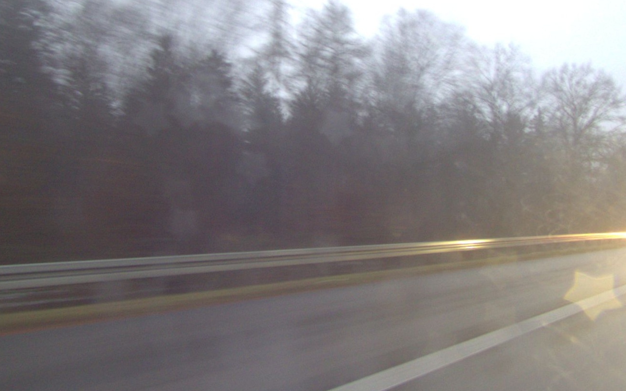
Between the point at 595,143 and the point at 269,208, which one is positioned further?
the point at 595,143

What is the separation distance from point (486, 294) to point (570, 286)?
2.55 m

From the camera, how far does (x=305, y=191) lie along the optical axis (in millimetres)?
37361

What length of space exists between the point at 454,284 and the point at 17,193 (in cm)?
978

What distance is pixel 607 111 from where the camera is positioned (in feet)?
221

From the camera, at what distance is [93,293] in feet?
32.5

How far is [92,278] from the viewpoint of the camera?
21.4ft

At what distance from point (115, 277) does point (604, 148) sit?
224ft

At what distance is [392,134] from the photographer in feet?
148

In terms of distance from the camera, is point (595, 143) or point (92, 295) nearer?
point (92, 295)

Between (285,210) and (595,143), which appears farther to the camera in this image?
(595,143)

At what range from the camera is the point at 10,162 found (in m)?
10.1

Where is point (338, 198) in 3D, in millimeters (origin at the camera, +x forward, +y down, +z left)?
(20379, 112, -1035)

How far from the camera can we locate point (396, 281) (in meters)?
10.7

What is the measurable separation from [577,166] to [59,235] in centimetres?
7164

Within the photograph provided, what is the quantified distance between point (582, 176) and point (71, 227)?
69.7 metres

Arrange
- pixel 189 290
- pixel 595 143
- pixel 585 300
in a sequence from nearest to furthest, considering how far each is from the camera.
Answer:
pixel 585 300
pixel 189 290
pixel 595 143

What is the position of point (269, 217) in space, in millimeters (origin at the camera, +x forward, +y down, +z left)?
(54649, 2473, 5094)

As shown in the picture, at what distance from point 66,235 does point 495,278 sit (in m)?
9.86

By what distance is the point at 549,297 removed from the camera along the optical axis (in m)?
9.07

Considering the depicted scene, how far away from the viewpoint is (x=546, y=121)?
211 feet

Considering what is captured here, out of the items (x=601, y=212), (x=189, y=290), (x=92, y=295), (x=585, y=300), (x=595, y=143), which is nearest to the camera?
(x=585, y=300)

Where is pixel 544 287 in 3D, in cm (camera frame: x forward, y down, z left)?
(1050, 187, -485)
